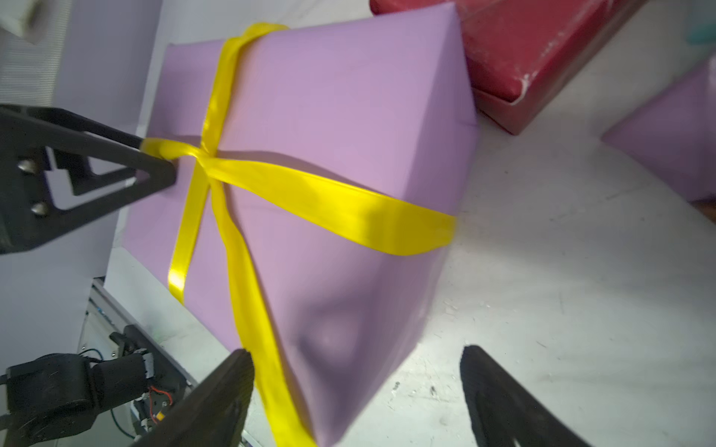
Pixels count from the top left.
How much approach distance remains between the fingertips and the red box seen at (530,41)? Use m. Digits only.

0.092

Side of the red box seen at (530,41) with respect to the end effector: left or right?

right

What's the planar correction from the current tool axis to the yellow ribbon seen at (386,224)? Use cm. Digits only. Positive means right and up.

+1.2, +4.4

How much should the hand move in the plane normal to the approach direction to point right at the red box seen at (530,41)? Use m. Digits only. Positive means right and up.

+0.091, +0.107

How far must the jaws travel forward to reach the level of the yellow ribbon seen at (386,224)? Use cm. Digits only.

2.2

